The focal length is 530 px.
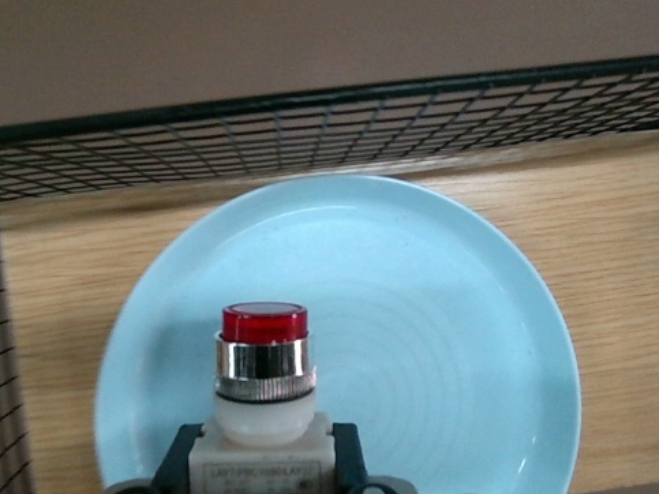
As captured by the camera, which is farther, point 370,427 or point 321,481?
point 370,427

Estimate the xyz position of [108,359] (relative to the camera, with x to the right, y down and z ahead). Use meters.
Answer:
(-0.085, 0.043, 0.197)

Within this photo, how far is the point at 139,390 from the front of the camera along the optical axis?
0.668 feet

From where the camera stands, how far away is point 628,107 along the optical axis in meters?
0.21

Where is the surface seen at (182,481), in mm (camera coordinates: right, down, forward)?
(-37, 58, 129)

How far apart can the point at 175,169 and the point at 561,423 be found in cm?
18.8

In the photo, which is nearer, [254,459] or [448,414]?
[254,459]

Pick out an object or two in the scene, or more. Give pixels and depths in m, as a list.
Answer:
- red button (264, 378): 0.140 m
- plate (448, 344): 0.226 m

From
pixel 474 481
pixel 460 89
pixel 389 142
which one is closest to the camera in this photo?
pixel 460 89

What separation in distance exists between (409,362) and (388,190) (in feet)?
0.24

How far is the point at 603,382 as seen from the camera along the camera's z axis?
0.845ft

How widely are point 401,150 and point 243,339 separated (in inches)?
5.07

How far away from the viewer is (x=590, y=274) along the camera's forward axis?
10.05 inches

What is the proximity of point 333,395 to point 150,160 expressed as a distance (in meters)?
0.12

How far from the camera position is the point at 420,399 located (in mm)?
225

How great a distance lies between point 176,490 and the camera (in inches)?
4.87

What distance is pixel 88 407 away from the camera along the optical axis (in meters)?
0.23

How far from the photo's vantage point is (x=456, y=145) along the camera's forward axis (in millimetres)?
240
